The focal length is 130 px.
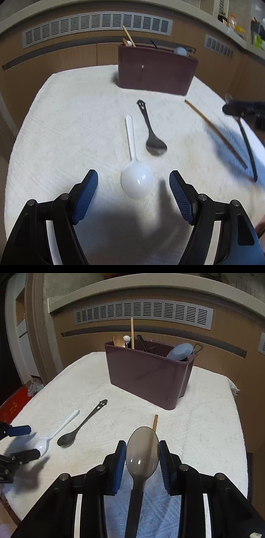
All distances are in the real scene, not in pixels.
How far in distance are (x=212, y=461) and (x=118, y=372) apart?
0.817 ft

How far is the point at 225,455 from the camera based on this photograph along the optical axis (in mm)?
156

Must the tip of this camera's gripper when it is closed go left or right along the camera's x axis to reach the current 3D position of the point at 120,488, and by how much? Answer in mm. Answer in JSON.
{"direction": "left", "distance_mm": 29}

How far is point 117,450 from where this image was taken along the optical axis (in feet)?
0.330

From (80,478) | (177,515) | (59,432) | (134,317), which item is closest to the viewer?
(80,478)

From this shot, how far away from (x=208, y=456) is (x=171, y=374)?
14.9 cm

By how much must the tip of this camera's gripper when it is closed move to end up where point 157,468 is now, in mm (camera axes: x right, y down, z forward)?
(22, 45, 29)

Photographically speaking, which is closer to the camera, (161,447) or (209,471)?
(161,447)

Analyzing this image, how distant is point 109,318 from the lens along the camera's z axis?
0.414 metres

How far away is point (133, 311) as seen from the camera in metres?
0.364

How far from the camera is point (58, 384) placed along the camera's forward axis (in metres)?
0.334

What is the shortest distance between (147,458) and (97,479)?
54 mm

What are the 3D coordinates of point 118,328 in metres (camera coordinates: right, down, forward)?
(-0.063, -0.313, 0.444)

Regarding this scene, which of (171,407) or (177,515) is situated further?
(171,407)

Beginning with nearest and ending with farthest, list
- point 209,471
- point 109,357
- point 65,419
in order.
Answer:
point 209,471, point 65,419, point 109,357

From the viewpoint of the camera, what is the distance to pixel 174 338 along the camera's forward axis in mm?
376

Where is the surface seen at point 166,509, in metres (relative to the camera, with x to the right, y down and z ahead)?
(0.040, 0.128, 0.112)

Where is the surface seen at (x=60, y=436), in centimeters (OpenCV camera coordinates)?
(-13.6, 5.5, 20.2)

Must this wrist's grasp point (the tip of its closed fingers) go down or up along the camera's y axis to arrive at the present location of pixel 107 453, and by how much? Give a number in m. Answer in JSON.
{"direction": "down", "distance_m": 0.029}

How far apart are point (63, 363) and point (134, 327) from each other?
1.777 feet

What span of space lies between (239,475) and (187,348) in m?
0.250

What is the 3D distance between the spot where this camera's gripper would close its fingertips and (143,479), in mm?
37

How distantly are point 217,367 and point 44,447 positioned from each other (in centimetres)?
54.5

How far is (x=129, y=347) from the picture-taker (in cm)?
29.1

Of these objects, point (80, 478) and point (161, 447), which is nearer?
point (80, 478)

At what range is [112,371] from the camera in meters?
0.279

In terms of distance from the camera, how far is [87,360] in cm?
44.1
